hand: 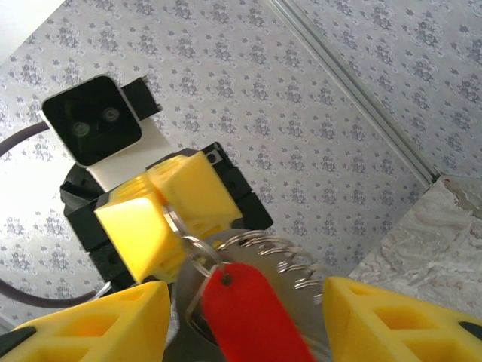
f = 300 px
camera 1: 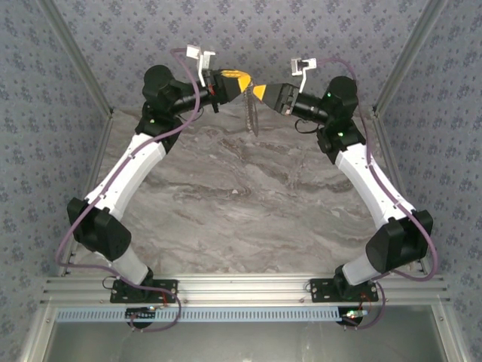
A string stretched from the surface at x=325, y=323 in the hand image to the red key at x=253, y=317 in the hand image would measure 0.023 m.
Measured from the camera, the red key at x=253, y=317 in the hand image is 0.090 m away.
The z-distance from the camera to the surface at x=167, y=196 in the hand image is 0.100 m.
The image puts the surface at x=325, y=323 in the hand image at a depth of 0.092 m.
